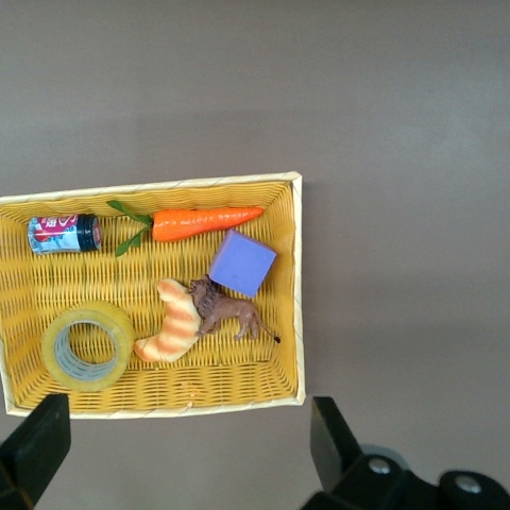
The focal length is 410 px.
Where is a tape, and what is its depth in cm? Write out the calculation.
Pixel: (78, 374)
Edges: (41, 346), (132, 346)
Size in the image = 132 − 41 = 91 px
Actual size ≈ 11.8 cm
Depth = focal length × actual size / size in the image = 410 × 11.8 / 91 = 53.2 cm
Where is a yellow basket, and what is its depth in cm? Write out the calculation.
Pixel: (224, 374)
Edges: (136, 185), (155, 416)
Size in the image = √((155 − 136)² + (416 − 185)²) = 232 px
Actual size ≈ 29.2 cm
Depth = focal length × actual size / size in the image = 410 × 29.2 / 232 = 51.6 cm
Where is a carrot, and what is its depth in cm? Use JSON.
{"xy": [172, 223], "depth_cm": 51.7}
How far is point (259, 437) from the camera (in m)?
0.593
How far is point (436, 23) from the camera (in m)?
0.515
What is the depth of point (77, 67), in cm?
52.3
